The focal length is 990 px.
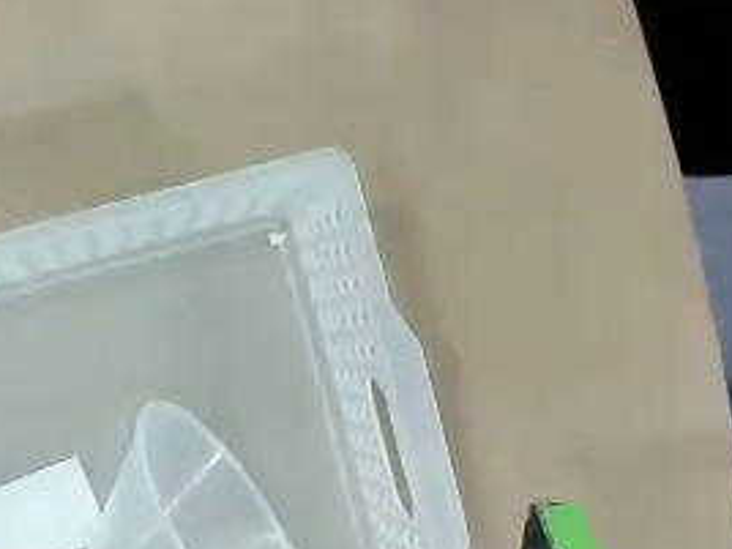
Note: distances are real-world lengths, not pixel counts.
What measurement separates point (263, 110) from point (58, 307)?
0.376 feet

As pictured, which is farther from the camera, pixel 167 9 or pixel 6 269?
pixel 167 9

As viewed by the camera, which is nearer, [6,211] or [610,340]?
[6,211]

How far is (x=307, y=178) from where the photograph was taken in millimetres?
339

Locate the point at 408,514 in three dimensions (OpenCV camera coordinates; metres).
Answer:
(0.017, 0.088, 0.358)

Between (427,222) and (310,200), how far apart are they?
76 mm

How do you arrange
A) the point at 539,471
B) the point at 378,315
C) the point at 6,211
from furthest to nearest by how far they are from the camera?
1. the point at 539,471
2. the point at 6,211
3. the point at 378,315

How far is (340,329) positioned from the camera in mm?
375

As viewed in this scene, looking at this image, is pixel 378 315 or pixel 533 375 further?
pixel 533 375

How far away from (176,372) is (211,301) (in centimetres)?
3.2

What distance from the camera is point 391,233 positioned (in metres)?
0.411

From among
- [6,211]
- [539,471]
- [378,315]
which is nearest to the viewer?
[378,315]

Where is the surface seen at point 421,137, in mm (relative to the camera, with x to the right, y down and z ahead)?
(24, -57, 416)

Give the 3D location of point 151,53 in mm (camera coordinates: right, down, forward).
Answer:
(-85, -90, 388)

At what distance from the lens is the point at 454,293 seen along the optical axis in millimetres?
417

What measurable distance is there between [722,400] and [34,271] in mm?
317

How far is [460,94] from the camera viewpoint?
42.2 centimetres

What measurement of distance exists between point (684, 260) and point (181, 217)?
0.242 metres

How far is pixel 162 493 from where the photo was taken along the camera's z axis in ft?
1.248

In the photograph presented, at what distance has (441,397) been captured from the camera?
1.356 ft

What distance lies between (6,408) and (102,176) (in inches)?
3.92

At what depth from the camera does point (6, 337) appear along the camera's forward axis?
0.367 meters

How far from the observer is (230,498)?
1.272 feet
